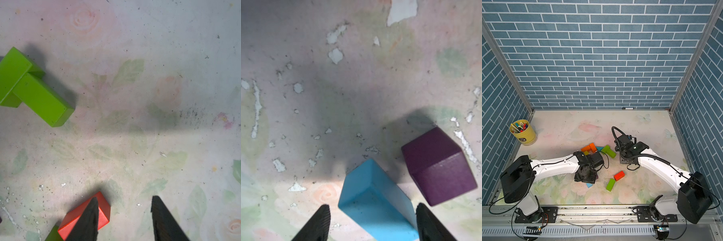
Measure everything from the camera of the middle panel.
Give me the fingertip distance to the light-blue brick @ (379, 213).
0.4 inches
